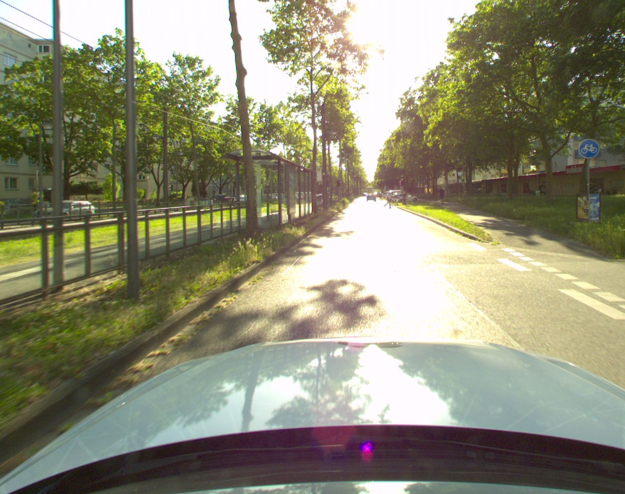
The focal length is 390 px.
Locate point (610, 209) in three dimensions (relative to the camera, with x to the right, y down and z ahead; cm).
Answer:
(1288, -151, 1518)

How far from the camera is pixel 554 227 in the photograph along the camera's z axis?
39.2 feet

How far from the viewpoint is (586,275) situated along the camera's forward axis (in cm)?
635

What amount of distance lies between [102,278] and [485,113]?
29281 mm

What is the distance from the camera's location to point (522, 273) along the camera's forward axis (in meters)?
6.81

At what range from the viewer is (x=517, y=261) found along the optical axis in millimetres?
8134

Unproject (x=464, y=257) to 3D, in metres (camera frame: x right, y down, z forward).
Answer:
(3.57, 0.24, 8.80)

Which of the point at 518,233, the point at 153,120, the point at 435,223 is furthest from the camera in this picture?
the point at 153,120

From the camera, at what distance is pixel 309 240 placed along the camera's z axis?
506 inches

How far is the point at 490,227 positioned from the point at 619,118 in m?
23.7

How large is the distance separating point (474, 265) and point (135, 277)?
6.01 m

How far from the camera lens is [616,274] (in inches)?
250

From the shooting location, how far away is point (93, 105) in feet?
82.1

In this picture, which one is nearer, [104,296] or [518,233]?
[104,296]

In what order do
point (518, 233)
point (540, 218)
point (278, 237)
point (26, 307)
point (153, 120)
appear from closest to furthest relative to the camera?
point (26, 307)
point (278, 237)
point (518, 233)
point (540, 218)
point (153, 120)

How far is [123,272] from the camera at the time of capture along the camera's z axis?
6562 millimetres

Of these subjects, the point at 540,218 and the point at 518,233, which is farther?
the point at 540,218

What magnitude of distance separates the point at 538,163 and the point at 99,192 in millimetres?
57895

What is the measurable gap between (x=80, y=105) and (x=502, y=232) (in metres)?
23.3

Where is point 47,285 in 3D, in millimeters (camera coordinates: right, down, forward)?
(-3420, 447, 5771)

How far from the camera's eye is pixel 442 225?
16.7m

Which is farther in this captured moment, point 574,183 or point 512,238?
point 574,183

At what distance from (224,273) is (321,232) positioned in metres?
8.64
